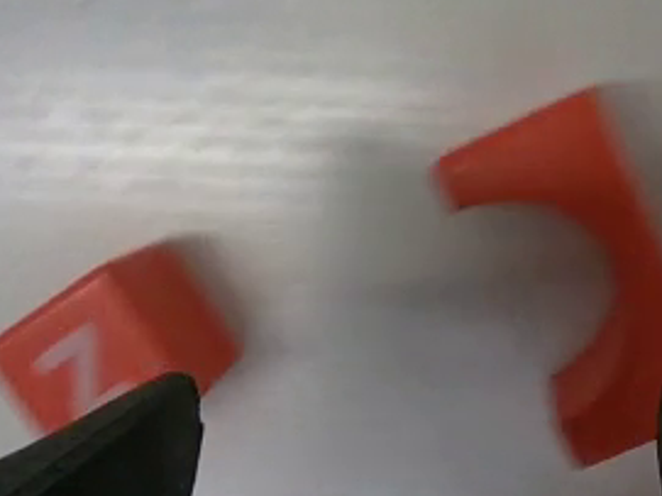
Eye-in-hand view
Q: In the actual world, the point at (489,230) is how far from the point at (585,455)?
A: around 47 mm
Q: the point at (509,226) vs the point at (585,189), which is further away
A: the point at (509,226)
Q: From where this photo was taken, how far away is the point at (585,455)?
A: around 170 mm
Q: What's the depth to the point at (438,284)?
A: around 190 mm
Q: What's the z-distance of the point at (140,206) from the camera?
A: around 199 mm
Q: Estimate depth: the point at (541,487).
A: around 193 mm
Q: What's the z-distance of the point at (489,230) from the camera?
A: around 186 mm
